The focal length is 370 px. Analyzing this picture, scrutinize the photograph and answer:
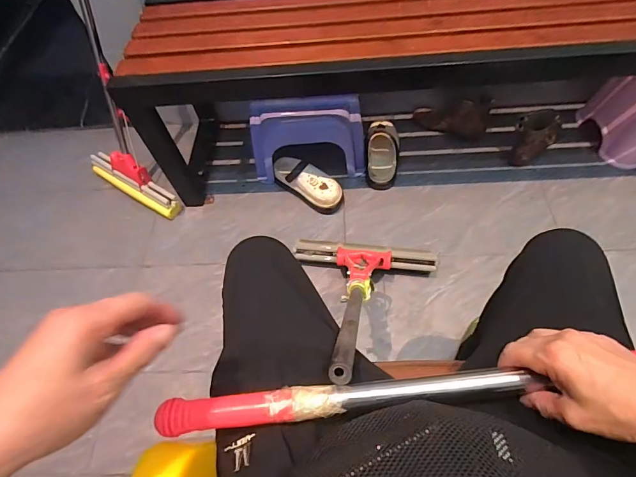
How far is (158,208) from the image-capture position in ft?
3.808

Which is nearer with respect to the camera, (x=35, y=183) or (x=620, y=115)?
(x=620, y=115)

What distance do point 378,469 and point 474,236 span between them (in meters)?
0.937

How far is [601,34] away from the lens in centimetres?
109.9

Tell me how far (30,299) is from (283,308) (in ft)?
3.444

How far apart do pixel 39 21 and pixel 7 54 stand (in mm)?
186

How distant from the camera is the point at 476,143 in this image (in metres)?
1.306

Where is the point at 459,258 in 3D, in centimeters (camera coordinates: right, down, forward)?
(39.7, 5.7, 105.2)

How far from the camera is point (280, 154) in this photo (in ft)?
3.835

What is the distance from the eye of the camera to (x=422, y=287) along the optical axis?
1020 millimetres

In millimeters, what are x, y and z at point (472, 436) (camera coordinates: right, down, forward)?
(117, 150, 282)

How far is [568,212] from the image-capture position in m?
1.128

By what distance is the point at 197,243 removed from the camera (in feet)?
3.714

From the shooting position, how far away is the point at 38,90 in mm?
1498

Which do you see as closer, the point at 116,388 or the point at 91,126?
the point at 116,388

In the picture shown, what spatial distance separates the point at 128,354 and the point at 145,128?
86.4 centimetres

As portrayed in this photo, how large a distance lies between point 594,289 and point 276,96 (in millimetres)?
961

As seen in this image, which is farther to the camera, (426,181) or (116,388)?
(426,181)

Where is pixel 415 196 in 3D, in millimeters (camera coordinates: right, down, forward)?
(310, -134, 1192)

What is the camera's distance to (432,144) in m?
1.340

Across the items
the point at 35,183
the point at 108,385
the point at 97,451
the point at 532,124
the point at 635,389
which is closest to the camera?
the point at 108,385

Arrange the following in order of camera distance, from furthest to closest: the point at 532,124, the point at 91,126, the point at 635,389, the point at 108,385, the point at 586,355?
the point at 91,126 → the point at 532,124 → the point at 586,355 → the point at 635,389 → the point at 108,385

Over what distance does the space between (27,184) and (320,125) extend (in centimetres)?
104.2
